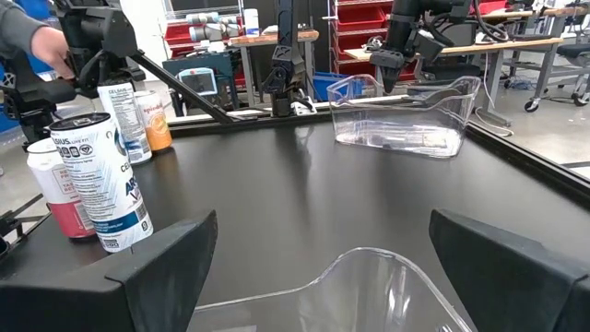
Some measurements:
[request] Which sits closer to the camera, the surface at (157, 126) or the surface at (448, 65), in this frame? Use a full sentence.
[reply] Of the surface at (157, 126) and the surface at (448, 65), the lower depth value goes to the surface at (157, 126).
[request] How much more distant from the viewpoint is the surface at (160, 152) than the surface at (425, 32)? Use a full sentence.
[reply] Along the viewing axis, the surface at (160, 152) lies beyond the surface at (425, 32) by 100 millimeters.
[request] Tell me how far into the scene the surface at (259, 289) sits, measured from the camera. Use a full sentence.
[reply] The distance from the camera to the surface at (259, 289) is 292 millimeters.
